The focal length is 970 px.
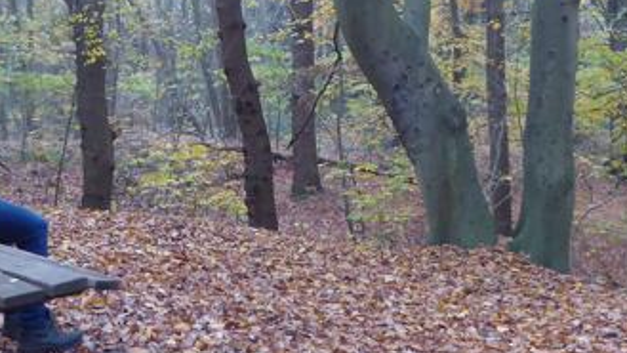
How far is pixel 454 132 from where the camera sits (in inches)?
363

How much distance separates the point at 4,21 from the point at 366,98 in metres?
7.82

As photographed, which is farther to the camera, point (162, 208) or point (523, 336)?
point (162, 208)

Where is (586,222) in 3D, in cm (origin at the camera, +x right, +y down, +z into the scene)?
(521, 86, 1894)

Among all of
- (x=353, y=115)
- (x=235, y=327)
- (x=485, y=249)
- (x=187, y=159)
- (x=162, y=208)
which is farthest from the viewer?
(x=353, y=115)

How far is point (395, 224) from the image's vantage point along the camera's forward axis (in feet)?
55.5

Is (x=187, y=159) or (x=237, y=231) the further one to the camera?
(x=187, y=159)

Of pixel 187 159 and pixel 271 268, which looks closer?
pixel 271 268

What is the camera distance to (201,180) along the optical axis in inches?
565

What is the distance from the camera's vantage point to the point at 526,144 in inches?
373

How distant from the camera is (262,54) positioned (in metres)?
19.4

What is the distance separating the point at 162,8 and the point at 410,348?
2888cm

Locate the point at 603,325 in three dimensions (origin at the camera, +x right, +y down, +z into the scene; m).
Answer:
(2.10, 1.08, 7.25)

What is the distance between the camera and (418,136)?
9.23m

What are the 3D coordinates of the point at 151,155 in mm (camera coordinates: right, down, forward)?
(-2472, -322, 14573)

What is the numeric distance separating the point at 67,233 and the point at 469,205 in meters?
3.87

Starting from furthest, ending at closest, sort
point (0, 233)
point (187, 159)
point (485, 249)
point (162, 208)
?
1. point (162, 208)
2. point (187, 159)
3. point (485, 249)
4. point (0, 233)

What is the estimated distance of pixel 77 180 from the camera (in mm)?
20428

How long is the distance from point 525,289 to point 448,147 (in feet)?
5.22

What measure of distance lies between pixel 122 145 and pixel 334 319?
1370 cm

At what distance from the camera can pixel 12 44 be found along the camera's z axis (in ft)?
64.7

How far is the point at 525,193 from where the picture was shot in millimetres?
9686

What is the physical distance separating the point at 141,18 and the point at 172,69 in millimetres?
7640
